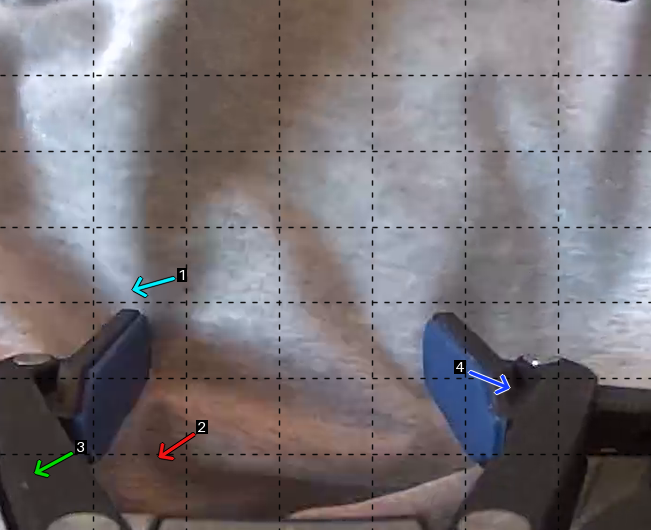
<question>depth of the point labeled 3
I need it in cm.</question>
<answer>7.4</answer>
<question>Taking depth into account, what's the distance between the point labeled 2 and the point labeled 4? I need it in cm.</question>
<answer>7.4</answer>
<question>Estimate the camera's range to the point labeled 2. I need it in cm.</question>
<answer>13.9</answer>
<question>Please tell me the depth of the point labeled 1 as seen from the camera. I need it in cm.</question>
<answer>13.7</answer>
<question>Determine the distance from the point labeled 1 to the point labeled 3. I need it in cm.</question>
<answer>6.6</answer>
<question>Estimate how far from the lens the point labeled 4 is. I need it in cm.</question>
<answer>10.2</answer>
